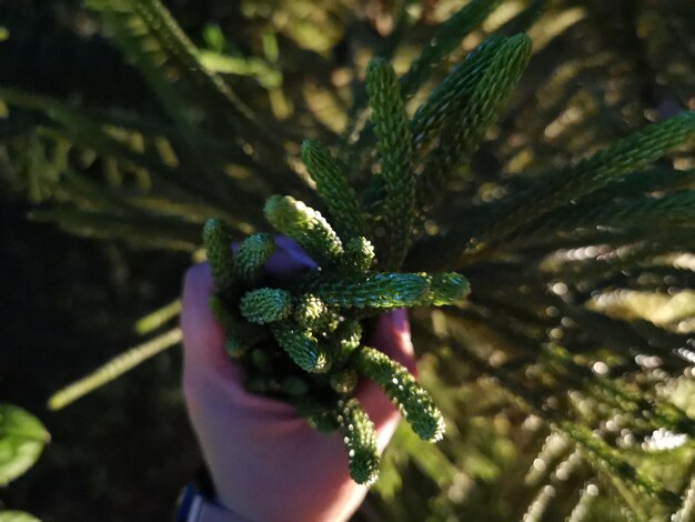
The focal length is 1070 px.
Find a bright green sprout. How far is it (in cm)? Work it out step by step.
Position in the image: (403, 392)
Opposite edges: (362, 348), (442, 435)
Apparent size = √((442 − 362)² + (435 − 348)²) = 118 px
True size ≈ 4.8 cm
Distance = focal length × true size ÷ apparent size = 1070 × 4.8 ÷ 118 = 43.5 cm
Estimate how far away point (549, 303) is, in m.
0.564
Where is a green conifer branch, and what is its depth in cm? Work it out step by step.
Position in the image: (393, 160)
Opposite edges: (384, 60), (400, 264)
Apparent size = √((400 − 384)² + (264 − 60)²) = 205 px
True size ≈ 8.3 cm
Distance = focal length × true size ÷ apparent size = 1070 × 8.3 ÷ 205 = 43.3 cm
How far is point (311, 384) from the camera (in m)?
0.488
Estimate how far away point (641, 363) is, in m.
0.548
